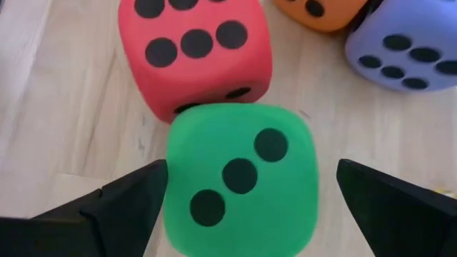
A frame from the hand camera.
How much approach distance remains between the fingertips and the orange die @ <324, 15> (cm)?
11.0 cm.
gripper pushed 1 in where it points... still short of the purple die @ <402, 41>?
Yes.
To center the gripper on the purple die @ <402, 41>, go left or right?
Right.
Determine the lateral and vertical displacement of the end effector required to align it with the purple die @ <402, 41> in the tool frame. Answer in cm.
Right: 10.2 cm, up: 5.7 cm.
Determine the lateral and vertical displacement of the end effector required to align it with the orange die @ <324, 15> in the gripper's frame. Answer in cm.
Right: 6.6 cm, up: 7.7 cm.
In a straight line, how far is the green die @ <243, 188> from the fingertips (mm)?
10 mm.
